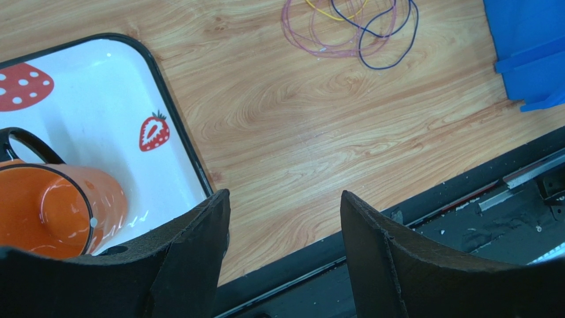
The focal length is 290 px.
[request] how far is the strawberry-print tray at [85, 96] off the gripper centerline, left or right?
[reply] Left 206 mm
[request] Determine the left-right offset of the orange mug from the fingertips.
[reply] Left 220 mm
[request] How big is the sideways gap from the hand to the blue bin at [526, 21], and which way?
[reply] Right 291 mm
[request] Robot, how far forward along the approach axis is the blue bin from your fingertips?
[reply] Roughly 274 mm
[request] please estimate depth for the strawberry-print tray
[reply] Roughly 290 mm
